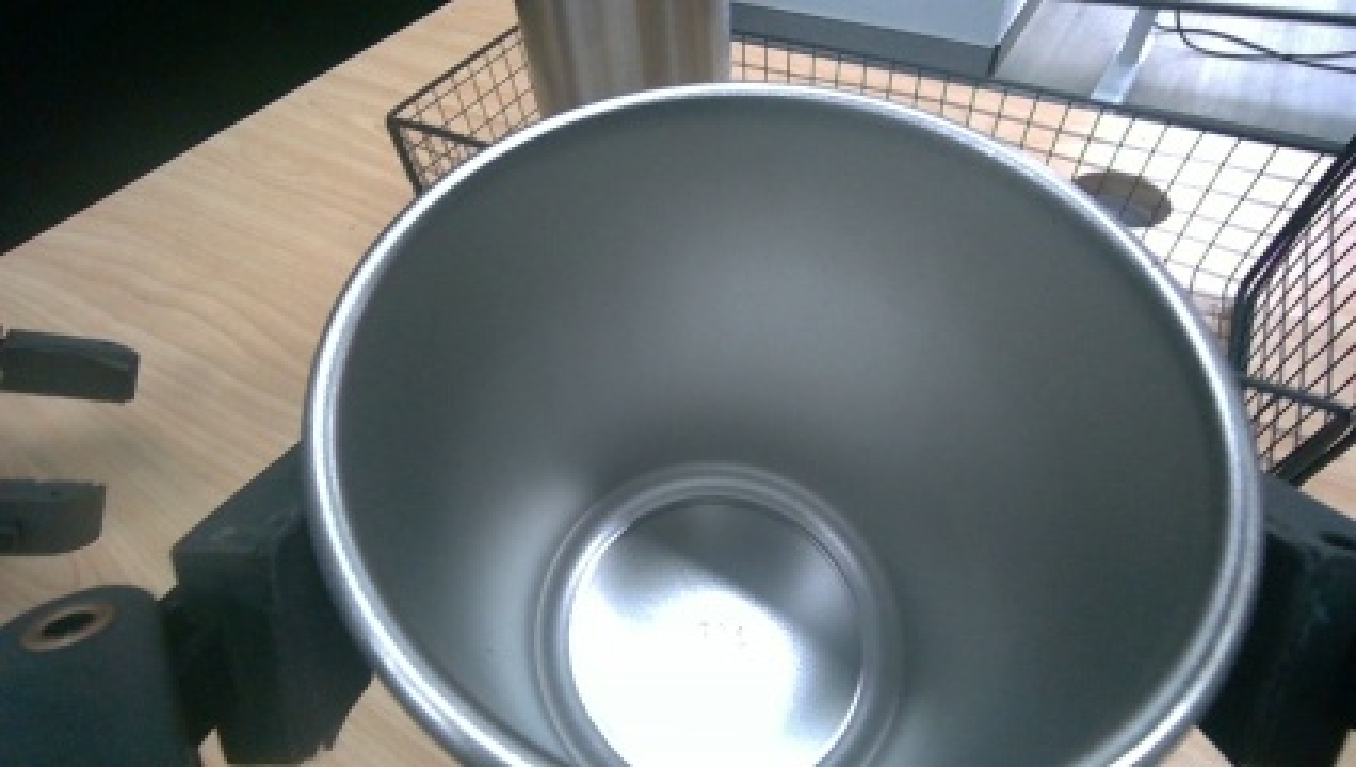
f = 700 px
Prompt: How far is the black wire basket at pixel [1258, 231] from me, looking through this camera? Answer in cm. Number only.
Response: 33.9

